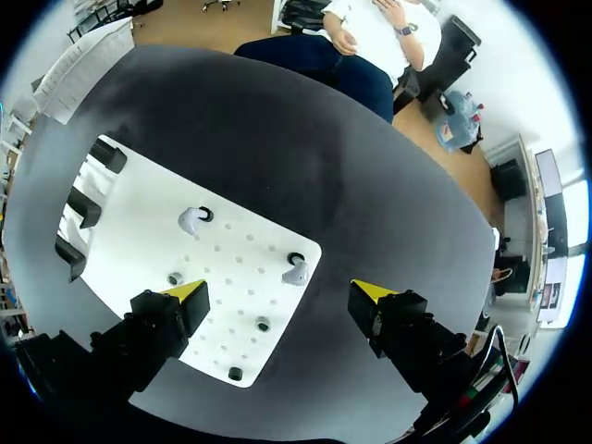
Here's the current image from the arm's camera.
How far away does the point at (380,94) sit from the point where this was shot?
It's roughly 508 millimetres from the lens.
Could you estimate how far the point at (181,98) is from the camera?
It's about 177 millimetres away.
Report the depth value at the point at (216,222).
Maybe 154 millimetres.
